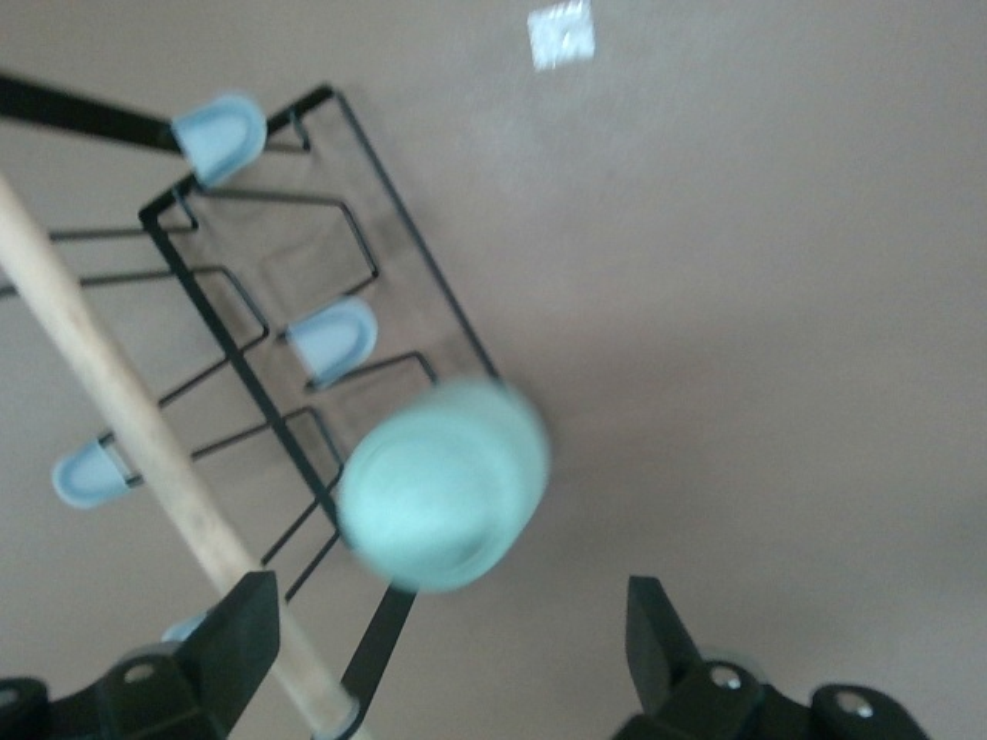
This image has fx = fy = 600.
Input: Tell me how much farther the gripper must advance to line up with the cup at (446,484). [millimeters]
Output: 65 millimetres.
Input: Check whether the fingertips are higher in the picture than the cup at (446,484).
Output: No.
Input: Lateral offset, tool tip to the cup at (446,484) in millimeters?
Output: 8 millimetres to the left.
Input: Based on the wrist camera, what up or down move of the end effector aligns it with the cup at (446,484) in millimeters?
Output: 10 millimetres up.
